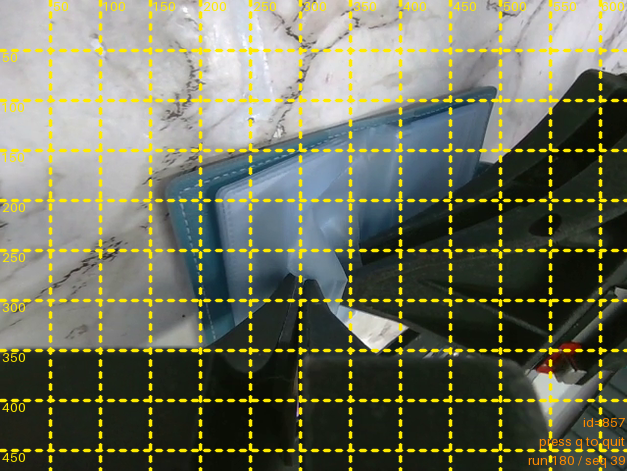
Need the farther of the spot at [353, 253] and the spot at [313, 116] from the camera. spot at [353, 253]
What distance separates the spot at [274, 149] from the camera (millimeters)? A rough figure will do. 123
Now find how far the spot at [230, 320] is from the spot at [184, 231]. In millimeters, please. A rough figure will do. 47
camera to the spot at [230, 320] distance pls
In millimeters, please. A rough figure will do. 149
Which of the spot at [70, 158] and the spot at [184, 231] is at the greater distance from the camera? spot at [184, 231]
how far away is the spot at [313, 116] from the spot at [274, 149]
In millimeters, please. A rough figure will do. 18
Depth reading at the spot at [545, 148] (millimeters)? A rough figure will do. 134
